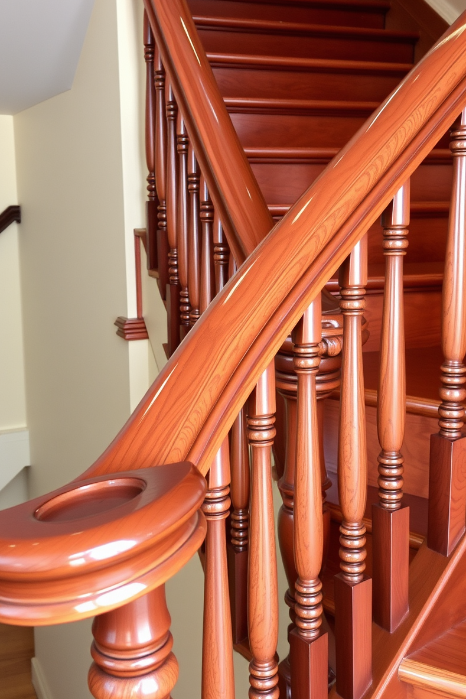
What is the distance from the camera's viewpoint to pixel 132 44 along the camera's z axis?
2.06 meters

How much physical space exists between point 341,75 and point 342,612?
221 centimetres

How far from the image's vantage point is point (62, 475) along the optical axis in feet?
10.3

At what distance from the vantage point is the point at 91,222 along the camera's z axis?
2.43 meters

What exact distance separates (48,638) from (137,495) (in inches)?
121

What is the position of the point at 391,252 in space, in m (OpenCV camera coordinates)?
(0.23, -0.14, 1.05)

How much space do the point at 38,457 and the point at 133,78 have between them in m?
2.13

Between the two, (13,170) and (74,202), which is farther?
(13,170)

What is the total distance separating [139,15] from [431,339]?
1.22 metres

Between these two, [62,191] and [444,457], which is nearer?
[444,457]

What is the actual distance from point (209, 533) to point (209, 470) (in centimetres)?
7

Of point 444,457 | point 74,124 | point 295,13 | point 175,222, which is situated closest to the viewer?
point 444,457

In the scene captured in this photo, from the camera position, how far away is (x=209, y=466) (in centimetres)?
81

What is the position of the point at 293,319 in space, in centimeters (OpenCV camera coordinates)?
(7, -4, 90)

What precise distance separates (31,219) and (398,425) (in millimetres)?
2575

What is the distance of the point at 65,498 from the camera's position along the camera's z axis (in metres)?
0.70

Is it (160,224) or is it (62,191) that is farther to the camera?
(62,191)

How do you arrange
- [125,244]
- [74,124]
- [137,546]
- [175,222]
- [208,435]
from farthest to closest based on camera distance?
1. [74,124]
2. [125,244]
3. [175,222]
4. [208,435]
5. [137,546]

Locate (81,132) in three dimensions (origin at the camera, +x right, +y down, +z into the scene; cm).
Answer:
(-51, -73, 246)

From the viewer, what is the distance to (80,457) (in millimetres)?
2811

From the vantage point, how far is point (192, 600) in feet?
6.51

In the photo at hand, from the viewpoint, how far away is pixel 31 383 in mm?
3620

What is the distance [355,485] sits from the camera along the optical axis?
1.04 metres
